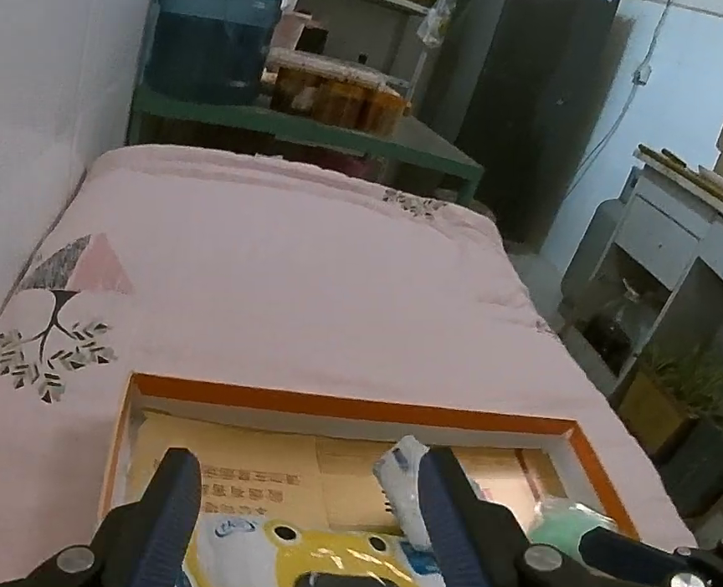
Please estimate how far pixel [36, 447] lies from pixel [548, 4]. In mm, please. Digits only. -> 2334
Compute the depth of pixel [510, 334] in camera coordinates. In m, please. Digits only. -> 0.503
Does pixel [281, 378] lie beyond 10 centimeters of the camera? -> yes
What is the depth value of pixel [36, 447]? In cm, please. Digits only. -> 21.9
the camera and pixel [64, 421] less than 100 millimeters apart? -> no
